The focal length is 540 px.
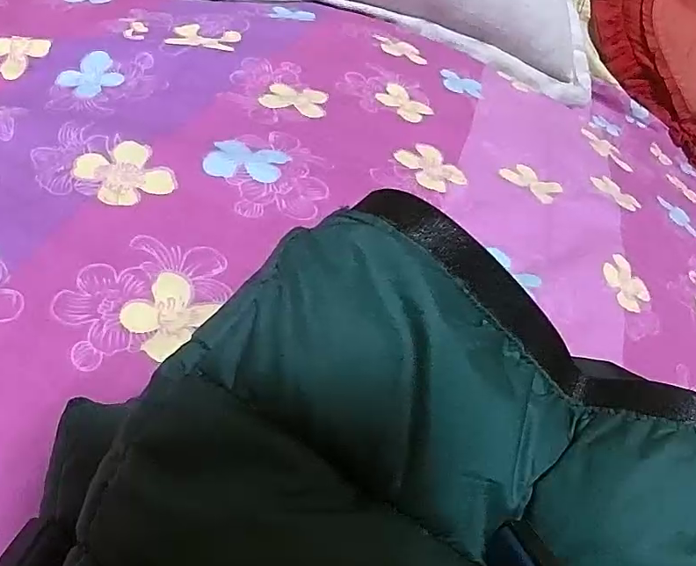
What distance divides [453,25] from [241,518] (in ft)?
1.56

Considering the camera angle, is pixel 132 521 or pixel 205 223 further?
pixel 205 223

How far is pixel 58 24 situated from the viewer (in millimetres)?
297

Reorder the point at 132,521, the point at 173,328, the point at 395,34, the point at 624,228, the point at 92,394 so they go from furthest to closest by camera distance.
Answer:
the point at 395,34, the point at 624,228, the point at 173,328, the point at 92,394, the point at 132,521

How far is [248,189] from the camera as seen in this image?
0.755 ft

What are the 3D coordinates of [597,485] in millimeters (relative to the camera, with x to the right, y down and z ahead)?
(58, 43, 108)

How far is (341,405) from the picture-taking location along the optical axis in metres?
0.10

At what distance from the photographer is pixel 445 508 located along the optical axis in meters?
0.10

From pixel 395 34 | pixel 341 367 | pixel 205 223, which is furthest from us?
pixel 395 34

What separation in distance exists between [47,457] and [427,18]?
45.6 cm

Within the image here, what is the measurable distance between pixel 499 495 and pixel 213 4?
0.39m

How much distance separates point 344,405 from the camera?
0.10 meters

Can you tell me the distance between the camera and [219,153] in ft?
0.79

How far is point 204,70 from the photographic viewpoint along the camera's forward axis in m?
0.29

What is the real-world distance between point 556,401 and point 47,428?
140 millimetres

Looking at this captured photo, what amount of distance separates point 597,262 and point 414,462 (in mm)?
231

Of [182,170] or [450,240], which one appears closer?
[450,240]

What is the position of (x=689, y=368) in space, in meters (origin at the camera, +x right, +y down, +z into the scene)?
(0.194, 0.038, 0.260)

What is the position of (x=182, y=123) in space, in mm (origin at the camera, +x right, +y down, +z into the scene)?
(-78, -81, 250)

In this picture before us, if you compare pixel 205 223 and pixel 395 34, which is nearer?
pixel 205 223

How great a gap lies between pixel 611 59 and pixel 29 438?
2.544ft

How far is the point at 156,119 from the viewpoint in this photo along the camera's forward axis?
24.8cm

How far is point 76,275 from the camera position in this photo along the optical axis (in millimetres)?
177
